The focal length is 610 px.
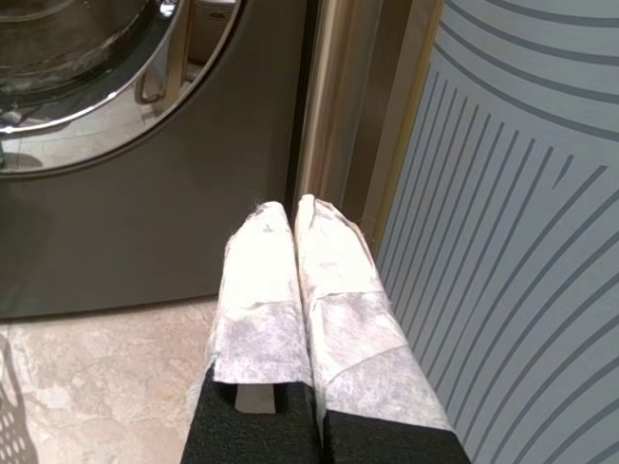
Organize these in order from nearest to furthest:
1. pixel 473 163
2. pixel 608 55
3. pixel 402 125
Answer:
pixel 608 55 < pixel 473 163 < pixel 402 125

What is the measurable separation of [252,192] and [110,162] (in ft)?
0.615

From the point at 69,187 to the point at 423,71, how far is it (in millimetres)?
513

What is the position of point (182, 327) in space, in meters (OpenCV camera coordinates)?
(-0.188, 0.141, 0.890)

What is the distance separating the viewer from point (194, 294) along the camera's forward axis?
0.899 metres

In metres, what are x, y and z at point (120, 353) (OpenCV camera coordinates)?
(-0.268, 0.171, 0.843)

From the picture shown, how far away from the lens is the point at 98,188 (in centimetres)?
72.4

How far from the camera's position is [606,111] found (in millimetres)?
230

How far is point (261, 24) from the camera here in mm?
650

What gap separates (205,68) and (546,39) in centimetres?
46.5

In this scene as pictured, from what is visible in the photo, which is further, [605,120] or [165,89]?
[165,89]

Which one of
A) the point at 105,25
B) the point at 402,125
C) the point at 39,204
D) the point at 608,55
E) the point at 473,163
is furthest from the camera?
the point at 39,204

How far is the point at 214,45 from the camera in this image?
63.8cm

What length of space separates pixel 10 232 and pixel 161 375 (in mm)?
278

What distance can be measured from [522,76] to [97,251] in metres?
0.654

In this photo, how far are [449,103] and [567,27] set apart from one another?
8.4 centimetres

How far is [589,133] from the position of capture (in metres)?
0.235

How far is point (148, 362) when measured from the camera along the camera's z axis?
0.841m

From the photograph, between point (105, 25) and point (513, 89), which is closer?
point (513, 89)

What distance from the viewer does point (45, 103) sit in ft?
2.075

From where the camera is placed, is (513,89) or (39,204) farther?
(39,204)

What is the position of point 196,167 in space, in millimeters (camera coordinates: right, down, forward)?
(-140, -79, 744)

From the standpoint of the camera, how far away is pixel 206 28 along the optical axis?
0.624 m
